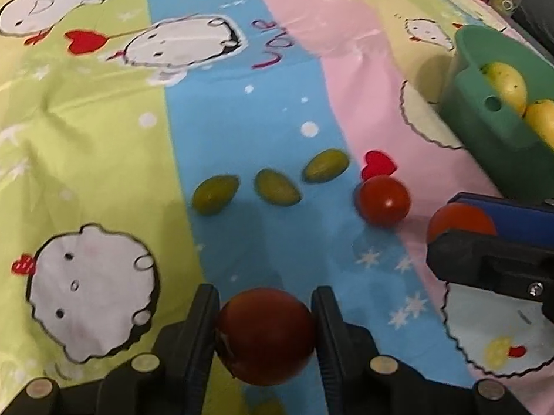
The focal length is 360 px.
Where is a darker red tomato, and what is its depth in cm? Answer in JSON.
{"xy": [384, 201], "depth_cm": 20.3}
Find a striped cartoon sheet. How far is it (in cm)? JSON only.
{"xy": [97, 32], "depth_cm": 28.0}
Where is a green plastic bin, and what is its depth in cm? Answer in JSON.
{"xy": [514, 157], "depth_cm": 18.8}
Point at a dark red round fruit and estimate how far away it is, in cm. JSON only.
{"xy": [263, 326], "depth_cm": 9.8}
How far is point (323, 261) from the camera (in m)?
0.201
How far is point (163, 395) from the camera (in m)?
0.070
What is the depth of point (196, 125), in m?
0.224
